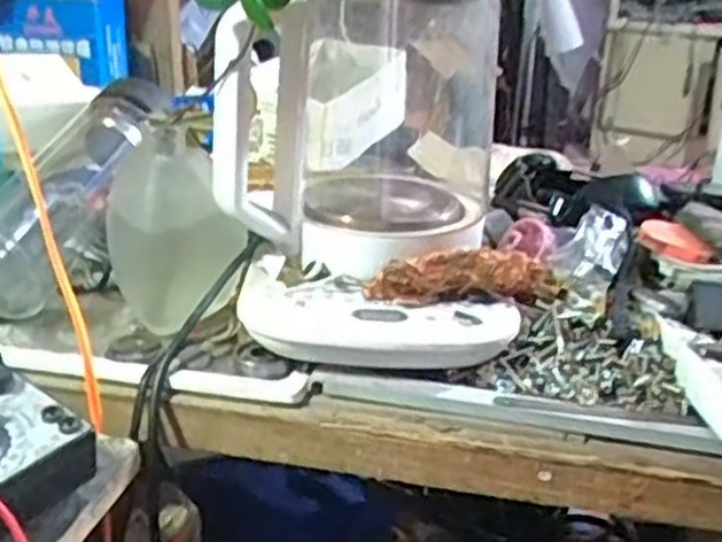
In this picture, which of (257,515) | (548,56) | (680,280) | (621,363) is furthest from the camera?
(548,56)

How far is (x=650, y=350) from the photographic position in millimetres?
511

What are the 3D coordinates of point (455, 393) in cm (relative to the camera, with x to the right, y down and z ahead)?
(5.2, 6.8, 49.2)

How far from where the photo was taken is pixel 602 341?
522mm

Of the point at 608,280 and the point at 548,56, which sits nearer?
the point at 608,280

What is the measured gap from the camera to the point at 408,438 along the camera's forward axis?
47.7 cm

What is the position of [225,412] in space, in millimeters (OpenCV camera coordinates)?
(-77, 80, 497)

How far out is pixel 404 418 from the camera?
0.483 meters

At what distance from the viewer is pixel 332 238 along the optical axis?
55.2cm

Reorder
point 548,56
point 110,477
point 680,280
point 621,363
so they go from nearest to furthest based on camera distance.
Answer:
point 110,477 < point 621,363 < point 680,280 < point 548,56

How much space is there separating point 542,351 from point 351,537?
37.6cm

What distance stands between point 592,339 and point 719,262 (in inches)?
3.97

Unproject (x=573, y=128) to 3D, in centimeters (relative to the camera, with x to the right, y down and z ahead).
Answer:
(67.4, -45.4, 280.9)

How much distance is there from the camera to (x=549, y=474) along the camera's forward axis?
463 millimetres

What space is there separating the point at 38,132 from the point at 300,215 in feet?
0.826

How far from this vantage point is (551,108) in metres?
2.557

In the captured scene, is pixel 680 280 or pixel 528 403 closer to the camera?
pixel 528 403

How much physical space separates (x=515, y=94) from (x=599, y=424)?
6.746 ft

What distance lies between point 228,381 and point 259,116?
0.268 meters

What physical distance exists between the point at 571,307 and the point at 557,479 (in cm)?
12.1

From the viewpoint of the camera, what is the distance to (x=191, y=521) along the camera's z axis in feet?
1.897

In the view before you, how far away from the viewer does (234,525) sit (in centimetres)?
79.2
